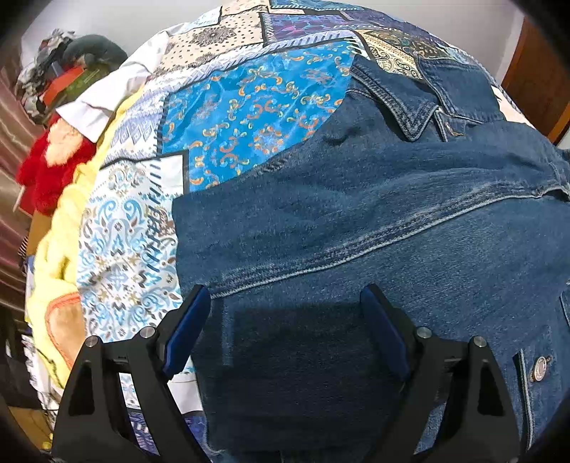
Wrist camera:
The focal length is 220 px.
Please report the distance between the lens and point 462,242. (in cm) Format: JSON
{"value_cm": 9.7}
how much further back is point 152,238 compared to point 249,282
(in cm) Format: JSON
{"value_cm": 4.4}
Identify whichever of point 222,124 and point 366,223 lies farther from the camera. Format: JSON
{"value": "point 222,124"}
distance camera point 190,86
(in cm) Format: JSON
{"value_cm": 22.9}
